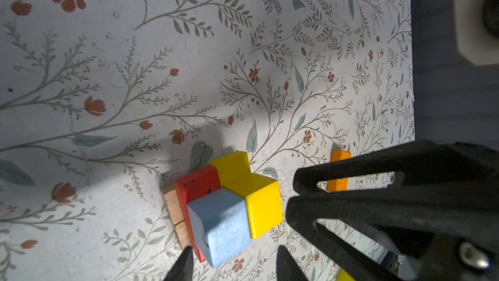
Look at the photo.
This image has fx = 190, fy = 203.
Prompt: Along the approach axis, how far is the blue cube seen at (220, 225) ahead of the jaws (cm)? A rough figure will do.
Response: Still 2 cm.

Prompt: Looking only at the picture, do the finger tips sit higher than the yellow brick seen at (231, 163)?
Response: No.

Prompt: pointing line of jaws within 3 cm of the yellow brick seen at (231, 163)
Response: Yes.

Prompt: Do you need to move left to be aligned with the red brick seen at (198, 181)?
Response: Yes.

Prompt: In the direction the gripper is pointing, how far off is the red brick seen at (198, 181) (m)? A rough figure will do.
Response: 0.05 m in the pointing direction.

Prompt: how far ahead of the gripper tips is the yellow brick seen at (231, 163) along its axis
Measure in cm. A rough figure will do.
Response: About 7 cm, forward only.

